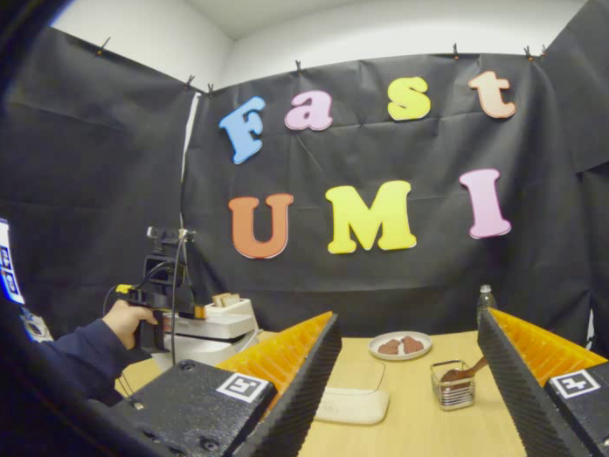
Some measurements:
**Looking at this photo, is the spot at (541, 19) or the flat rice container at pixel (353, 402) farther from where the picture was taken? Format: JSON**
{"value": "spot at (541, 19)"}

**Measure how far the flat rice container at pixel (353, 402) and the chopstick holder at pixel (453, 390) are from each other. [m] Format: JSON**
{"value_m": 0.215}

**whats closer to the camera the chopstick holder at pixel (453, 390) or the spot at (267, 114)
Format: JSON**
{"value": "chopstick holder at pixel (453, 390)"}

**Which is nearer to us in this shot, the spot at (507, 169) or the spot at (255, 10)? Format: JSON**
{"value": "spot at (507, 169)"}

